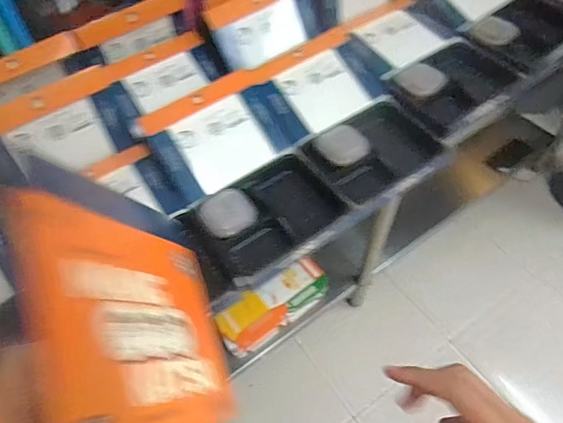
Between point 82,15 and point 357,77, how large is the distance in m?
0.563

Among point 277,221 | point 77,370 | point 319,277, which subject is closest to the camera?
point 77,370

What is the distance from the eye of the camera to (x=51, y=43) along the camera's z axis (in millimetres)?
716

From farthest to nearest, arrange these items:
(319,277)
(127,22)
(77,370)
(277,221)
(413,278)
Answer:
(413,278) > (319,277) > (127,22) > (277,221) > (77,370)

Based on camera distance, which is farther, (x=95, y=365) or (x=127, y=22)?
(x=127, y=22)

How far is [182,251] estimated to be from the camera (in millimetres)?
428

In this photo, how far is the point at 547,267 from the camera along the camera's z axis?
1.553 m

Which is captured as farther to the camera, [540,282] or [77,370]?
[540,282]

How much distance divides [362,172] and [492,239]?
1.029 meters

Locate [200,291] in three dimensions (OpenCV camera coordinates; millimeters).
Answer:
(-83, 81, 433)

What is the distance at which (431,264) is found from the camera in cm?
152.4

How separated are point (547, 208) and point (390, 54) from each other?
103.2 centimetres

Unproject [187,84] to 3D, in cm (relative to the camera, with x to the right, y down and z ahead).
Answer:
(-18.4, -24.7, 83.3)

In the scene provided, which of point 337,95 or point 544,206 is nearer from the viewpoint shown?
point 337,95

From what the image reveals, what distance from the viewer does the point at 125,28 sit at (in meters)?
0.781

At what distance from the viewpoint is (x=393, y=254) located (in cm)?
149.9

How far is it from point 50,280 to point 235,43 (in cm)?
67.8

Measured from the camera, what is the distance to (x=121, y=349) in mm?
282

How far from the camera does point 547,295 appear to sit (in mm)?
1566

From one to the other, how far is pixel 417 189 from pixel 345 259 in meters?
0.441

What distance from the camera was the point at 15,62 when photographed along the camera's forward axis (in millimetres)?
688

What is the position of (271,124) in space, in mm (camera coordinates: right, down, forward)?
(-18, -154, 765)

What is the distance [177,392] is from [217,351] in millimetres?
95
